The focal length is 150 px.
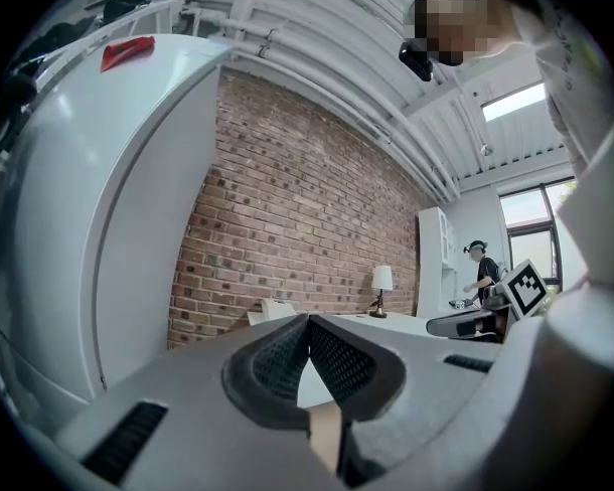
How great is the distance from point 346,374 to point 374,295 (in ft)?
4.145

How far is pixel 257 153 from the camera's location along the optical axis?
31.97 inches

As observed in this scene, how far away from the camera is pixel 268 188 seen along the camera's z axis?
83.0 centimetres

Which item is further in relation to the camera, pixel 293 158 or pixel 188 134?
pixel 293 158

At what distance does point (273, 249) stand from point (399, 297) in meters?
1.309

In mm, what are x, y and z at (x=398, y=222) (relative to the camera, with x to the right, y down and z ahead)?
(948, -233, 1440)

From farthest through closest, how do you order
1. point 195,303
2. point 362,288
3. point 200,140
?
point 362,288, point 195,303, point 200,140

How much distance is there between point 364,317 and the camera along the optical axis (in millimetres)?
965

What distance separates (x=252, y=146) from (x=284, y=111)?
1.564 ft

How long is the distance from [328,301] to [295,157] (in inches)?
38.64

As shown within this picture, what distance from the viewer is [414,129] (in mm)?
1109

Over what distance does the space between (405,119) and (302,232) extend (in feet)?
4.873

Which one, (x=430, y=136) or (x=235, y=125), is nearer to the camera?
(x=235, y=125)

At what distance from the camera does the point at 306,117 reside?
1024mm

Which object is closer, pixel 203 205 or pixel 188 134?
pixel 188 134

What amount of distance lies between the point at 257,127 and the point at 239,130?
0.128m

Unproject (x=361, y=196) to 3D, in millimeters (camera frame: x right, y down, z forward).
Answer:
(460, -408, 1199)

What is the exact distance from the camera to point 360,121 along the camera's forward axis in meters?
1.280

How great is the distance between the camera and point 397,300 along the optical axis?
1314mm

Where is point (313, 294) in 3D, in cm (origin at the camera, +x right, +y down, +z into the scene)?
(4.0, 29.8, 90.2)

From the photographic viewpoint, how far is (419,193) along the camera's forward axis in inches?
73.15

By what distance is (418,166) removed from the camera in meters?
1.640

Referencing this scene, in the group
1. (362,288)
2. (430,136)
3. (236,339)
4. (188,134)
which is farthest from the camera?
(430,136)
